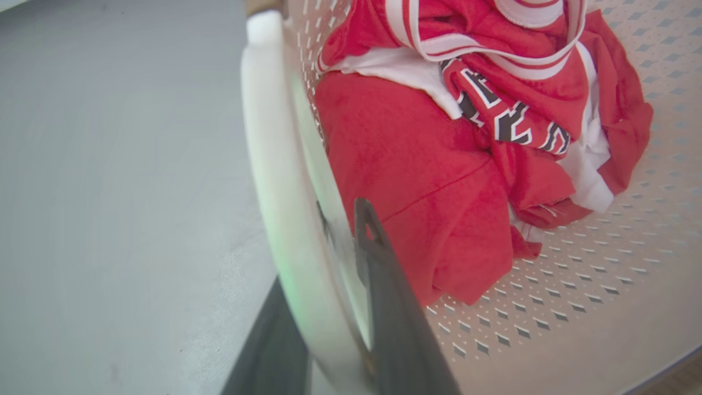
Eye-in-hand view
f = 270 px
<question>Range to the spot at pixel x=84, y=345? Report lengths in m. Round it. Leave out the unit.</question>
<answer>0.21</answer>
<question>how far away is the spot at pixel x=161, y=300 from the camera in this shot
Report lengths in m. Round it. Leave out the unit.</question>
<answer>0.22</answer>
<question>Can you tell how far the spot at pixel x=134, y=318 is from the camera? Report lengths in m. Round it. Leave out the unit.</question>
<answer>0.22</answer>
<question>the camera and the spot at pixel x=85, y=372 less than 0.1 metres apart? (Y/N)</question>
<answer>N</answer>
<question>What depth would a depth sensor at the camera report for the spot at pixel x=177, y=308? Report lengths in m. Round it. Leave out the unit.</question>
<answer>0.22</answer>
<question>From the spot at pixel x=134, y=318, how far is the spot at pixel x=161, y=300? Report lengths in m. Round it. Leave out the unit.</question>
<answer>0.03</answer>
